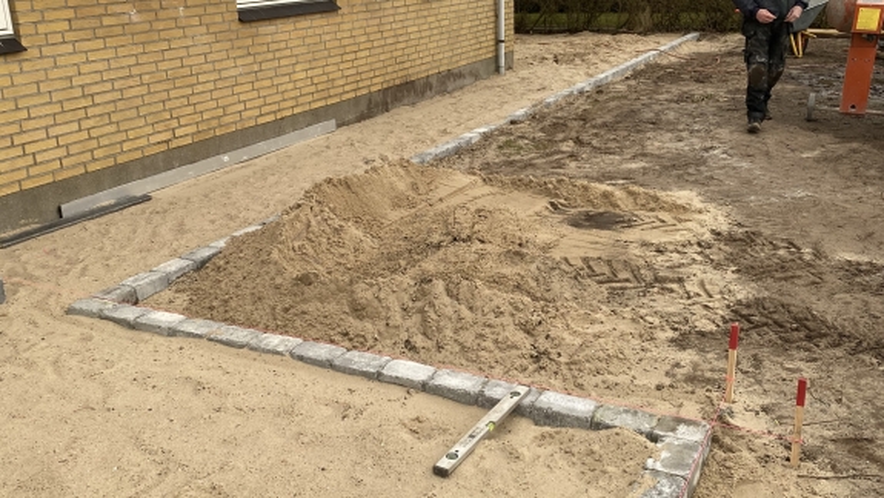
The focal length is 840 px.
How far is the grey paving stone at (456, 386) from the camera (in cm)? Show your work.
Opposite edges: (428, 381), (478, 395)
Physical span ~ 25.6 cm
Span in the image = sqrt((478 - 428)**2 + (395 - 381)**2) = 52 px
Distance = focal length * physical span / span in the image = 840 * 25.6 / 52 = 413.5 cm
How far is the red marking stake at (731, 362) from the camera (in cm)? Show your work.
Opposite edges: (735, 323), (728, 403)
Physical span ~ 36.5 cm
Span in the image = sqrt((735 - 728)**2 + (403 - 323)**2) = 80 px
Distance = focal length * physical span / span in the image = 840 * 36.5 / 80 = 383.2 cm
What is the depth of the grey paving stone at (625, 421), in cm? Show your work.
Opposite edges: (594, 414), (657, 423)
Physical span ~ 28.6 cm
Span in the image = sqrt((657 - 594)**2 + (423 - 414)**2) = 64 px
Distance = focal length * physical span / span in the image = 840 * 28.6 / 64 = 375.4 cm
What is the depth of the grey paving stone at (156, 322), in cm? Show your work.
Opposite edges: (133, 325), (186, 317)
Physical span ~ 31.2 cm
Span in the image = sqrt((186 - 133)**2 + (325 - 317)**2) = 54 px
Distance = focal length * physical span / span in the image = 840 * 31.2 / 54 = 485.3 cm
